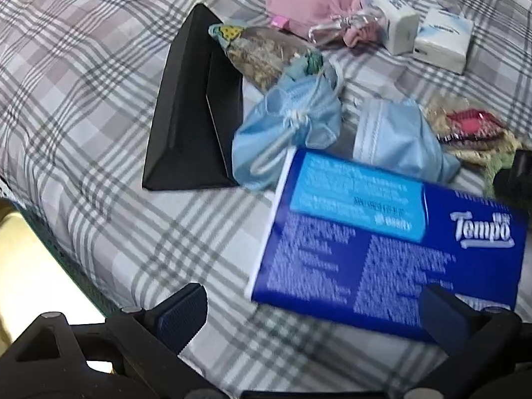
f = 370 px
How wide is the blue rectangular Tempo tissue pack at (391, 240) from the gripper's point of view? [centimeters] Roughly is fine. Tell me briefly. About 9 centimeters.
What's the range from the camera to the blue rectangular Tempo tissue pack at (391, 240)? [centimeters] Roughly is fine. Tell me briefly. 20 centimeters, roughly.
